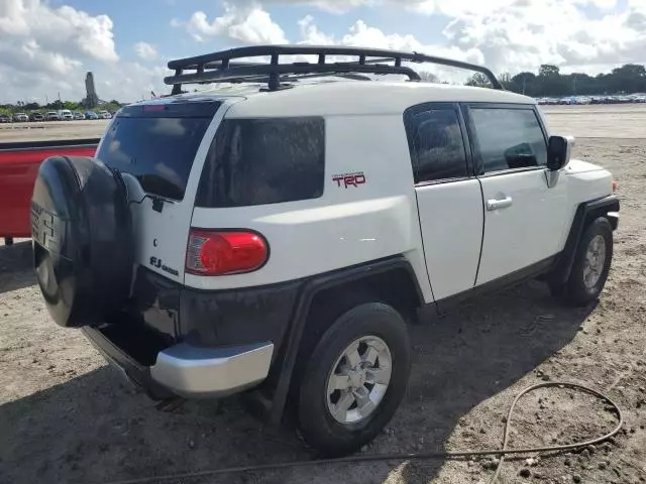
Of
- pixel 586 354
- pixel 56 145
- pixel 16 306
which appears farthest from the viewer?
pixel 56 145

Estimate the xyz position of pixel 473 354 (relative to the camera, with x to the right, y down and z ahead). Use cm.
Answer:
(117, 88, 416)

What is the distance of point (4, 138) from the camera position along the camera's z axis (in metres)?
29.2

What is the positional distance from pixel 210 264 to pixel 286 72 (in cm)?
120

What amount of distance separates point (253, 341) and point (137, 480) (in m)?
1.07

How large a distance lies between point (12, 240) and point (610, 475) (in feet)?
22.8

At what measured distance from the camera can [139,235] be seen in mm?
2729

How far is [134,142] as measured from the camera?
3.02 meters

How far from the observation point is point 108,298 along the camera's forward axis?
8.79 feet

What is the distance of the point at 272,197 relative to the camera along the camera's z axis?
2500 mm

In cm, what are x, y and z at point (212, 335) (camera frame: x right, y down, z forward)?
(-49, 42, 239)

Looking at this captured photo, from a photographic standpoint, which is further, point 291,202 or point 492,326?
point 492,326

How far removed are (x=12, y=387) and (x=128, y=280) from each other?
5.79 ft

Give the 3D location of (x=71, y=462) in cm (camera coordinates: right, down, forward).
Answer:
(-139, 122, 296)

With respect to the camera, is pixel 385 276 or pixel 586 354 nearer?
pixel 385 276

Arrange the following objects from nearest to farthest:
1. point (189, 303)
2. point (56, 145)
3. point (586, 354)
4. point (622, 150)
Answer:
point (189, 303)
point (586, 354)
point (56, 145)
point (622, 150)

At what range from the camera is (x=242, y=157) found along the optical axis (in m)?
2.45

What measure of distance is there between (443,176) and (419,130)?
33 cm

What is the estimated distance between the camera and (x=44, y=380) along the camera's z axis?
12.5ft

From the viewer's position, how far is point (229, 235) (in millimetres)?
2367

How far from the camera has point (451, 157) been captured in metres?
3.38

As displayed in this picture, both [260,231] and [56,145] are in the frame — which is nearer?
[260,231]

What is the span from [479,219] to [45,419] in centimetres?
303
